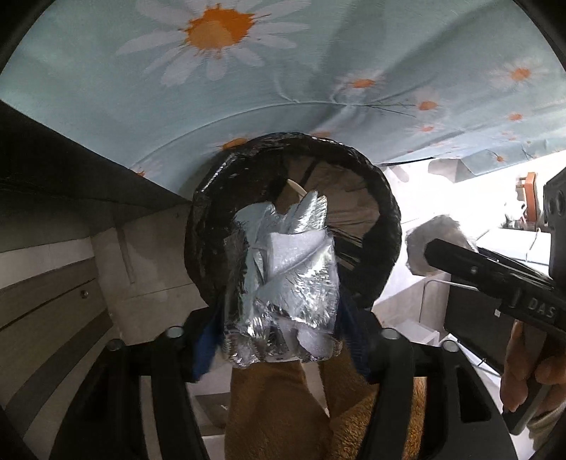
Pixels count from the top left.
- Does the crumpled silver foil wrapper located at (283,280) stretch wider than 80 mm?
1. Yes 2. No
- 2.
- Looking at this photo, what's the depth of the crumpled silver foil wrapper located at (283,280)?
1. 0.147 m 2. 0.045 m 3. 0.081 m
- 3.
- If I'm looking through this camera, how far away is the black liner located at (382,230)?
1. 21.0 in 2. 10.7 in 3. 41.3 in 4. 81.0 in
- 2.
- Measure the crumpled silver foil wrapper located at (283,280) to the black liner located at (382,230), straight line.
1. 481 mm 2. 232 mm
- 2.
